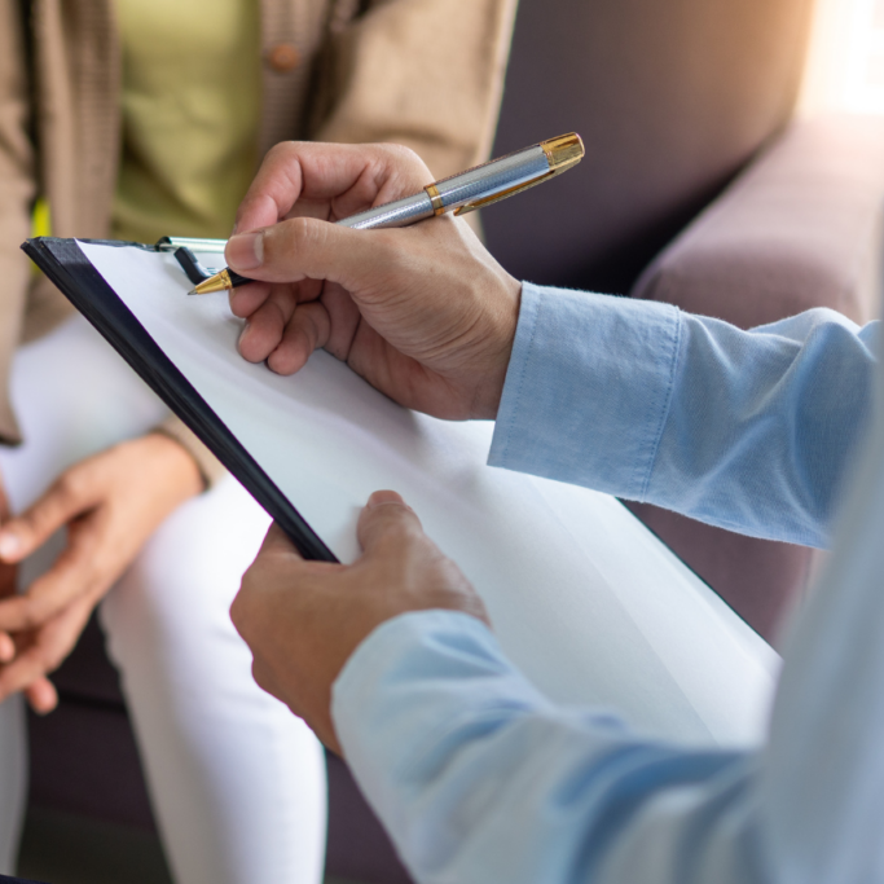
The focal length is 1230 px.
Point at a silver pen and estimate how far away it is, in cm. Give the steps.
Pixel: (453, 194)
Opposite edges: (190, 291), (580, 146)
Size in the image = √((580 − 190)² + (291 − 146)²) = 416 px
True size ≈ 14.5 cm
Distance = focal length × true size / size in the image = 1230 × 14.5 / 416 = 42.9 cm
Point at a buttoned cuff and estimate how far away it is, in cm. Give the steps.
Pixel: (588, 388)
Opposite edges: (564, 482), (610, 295)
Size in the image = √((610 − 564)² + (482 − 295)²) = 193 px
True size ≈ 6.8 cm
Distance = focal length × true size / size in the image = 1230 × 6.8 / 193 = 43.3 cm
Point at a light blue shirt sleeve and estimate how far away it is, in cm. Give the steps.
Pixel: (687, 408)
Opposite edges: (505, 379), (860, 435)
Size in the image = √((860 − 505)² + (435 − 379)²) = 359 px
True size ≈ 12.8 cm
Distance = focal length × true size / size in the image = 1230 × 12.8 / 359 = 43.9 cm
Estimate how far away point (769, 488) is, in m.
0.43
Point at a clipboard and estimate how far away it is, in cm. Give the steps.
Pixel: (473, 508)
Opposite edges: (27, 247), (765, 715)
Size in the image = √((765 − 27)² + (715 − 247)²) = 874 px
True size ≈ 27.0 cm
Distance = focal length × true size / size in the image = 1230 × 27.0 / 874 = 38.0 cm
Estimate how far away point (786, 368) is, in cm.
43.5
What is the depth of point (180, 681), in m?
0.57
